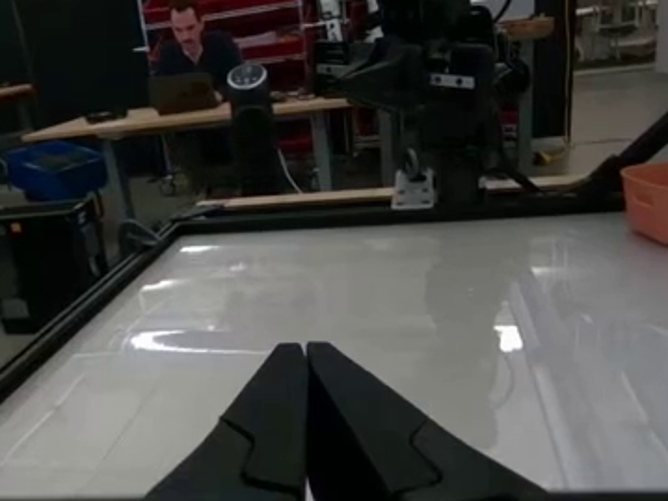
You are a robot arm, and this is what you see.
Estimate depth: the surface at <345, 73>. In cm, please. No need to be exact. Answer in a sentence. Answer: The picture puts the surface at <345, 73> at a depth of 56 centimetres.
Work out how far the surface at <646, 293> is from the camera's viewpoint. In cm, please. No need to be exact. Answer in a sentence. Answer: The camera is separated from the surface at <646, 293> by 53 centimetres.
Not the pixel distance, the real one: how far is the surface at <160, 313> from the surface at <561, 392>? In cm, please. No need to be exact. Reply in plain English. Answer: Straight-line distance, the surface at <160, 313> to the surface at <561, 392>: 36 centimetres.
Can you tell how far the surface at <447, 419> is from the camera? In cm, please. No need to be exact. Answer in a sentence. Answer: The distance from the camera to the surface at <447, 419> is 39 centimetres.
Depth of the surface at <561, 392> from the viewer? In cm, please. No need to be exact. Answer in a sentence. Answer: The camera is separated from the surface at <561, 392> by 41 centimetres.
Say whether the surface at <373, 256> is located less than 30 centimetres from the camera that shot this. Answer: no
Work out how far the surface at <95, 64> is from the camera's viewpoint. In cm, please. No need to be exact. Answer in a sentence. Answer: Looking through the camera, the surface at <95, 64> is about 428 centimetres away.
